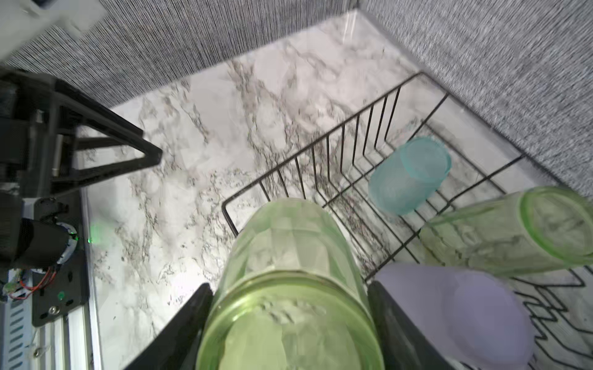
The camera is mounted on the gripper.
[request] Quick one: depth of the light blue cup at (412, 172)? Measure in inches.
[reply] The light blue cup at (412, 172) sits about 9.3 in away.
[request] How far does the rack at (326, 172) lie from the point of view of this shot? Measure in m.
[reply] Its depth is about 0.373 m.
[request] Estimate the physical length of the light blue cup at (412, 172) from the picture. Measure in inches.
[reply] That's around 4.4 in.
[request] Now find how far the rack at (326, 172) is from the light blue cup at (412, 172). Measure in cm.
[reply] I'd say 15.5 cm.
